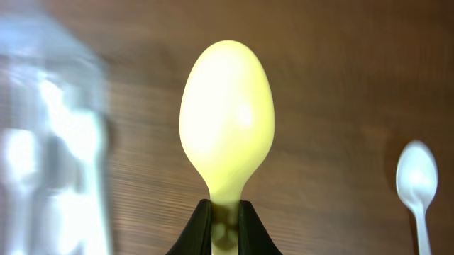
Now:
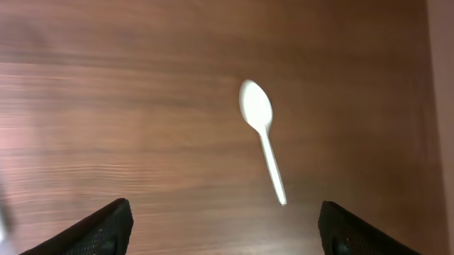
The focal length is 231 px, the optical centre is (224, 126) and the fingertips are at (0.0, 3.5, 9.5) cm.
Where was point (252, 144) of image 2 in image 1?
[401, 224]
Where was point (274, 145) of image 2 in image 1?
[431, 232]
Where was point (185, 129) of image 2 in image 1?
[314, 188]
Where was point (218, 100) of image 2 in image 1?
[362, 157]
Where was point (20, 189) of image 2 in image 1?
[129, 216]
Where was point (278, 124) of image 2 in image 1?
[440, 206]
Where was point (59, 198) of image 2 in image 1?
[160, 235]
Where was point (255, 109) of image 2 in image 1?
[415, 182]
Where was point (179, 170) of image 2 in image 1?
[297, 236]
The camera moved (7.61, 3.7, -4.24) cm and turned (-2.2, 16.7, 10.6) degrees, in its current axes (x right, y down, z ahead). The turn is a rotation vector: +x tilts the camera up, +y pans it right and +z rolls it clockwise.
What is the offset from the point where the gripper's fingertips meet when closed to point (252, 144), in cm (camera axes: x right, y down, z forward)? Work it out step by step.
Match in image 1: (401, 224)
Lens distortion: small
Without the rotation = (401, 224) rotated by (2.2, -16.7, -10.6) degrees = (321, 177)
Shift in x = 321 − 252 = 69 px
Pixels from centre = 321 − 224 = 97 px
Depth = (focal length × move right − pixels from centre × move ahead) / shift = (231 × 7.61 − 97 × (-4.24)) / 69 = (1757.91 − (-411.28)) / 69 = 2169.19 / 69 = 31.4 cm
Right of the camera = (x − centre x) × depth / focal length = (252 − 224) × 31.4 / 231 = 3.8 cm
Down from the camera = (y − centre y) × depth / focal length = (144 − 126) × 31.4 / 231 = 2.4 cm
Offset = (right, down, depth) − fingertips = (3.8, 2.4, 31.4) − (0.0, 3.5, 9.5) = (3.8, -1.1, 21.9) cm
Between the fingers? no
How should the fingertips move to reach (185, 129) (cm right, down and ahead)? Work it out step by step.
Match in image 1: (314, 188)
Lens distortion: small
Without the rotation = (314, 188) rotated by (2.2, -16.7, -10.6) degrees = (251, 164)
Shift in x = 251 − 185 = 66 px
Pixels from centre = 251 − 224 = 27 px
Depth = (focal length × move right − pixels from centre × move ahead) / shift = (231 × 7.61 − 27 × (-4.24)) / 66 = (1757.91 − (-114.48)) / 66 = 1872.39 / 66 = 28.4 cm
Right of the camera = (x − centre x) × depth / focal length = (185 − 224) × 28.4 / 231 = -4.8 cm
Down from the camera = (y − centre y) × depth / focal length = (129 − 126) × 28.4 / 231 = 0.4 cm
Offset = (right, down, depth) − fingertips = (-4.8, 0.4, 28.4) − (0.0, 3.5, 9.5) = (-4.8, -3.1, 18.9) cm
Between the fingers? no
